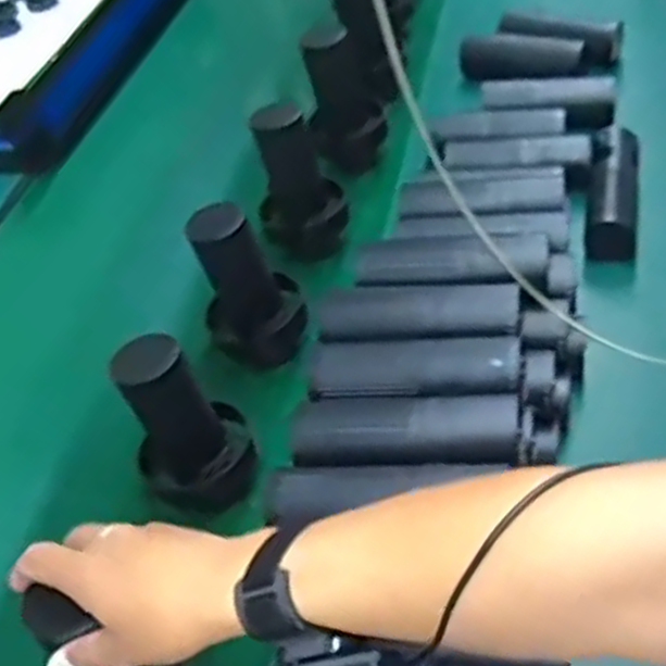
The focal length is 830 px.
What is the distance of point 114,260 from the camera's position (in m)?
1.014

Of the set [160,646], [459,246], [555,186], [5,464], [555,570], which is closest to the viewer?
[555,570]

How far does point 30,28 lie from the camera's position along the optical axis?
145.1 centimetres

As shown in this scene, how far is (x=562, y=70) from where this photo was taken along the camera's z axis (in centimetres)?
109.6

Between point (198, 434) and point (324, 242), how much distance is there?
1.004ft

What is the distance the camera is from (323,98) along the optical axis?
3.405ft

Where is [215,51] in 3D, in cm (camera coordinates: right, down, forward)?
(-20.9, -52.1, 163.9)

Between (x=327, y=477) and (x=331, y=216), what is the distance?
429 millimetres

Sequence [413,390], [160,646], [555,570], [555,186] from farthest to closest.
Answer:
[555,186] > [413,390] > [160,646] > [555,570]

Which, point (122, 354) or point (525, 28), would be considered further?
point (525, 28)

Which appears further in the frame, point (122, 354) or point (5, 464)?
point (5, 464)

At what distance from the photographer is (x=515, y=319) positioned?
0.633 m

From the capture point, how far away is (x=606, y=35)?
44.14 inches

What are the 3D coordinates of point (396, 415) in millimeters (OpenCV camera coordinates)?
(46, 60, 591)

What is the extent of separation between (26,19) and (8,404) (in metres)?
0.802

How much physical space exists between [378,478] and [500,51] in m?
0.740

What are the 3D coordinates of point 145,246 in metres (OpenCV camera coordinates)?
(-0.214, -0.099, 1.024)

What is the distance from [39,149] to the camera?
1194 millimetres

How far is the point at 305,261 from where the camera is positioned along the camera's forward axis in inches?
36.49

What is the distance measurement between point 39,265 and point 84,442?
20.6 centimetres

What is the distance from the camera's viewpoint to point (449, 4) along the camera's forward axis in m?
1.286

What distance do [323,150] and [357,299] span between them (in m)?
0.392

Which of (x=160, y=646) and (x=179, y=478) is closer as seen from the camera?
(x=160, y=646)
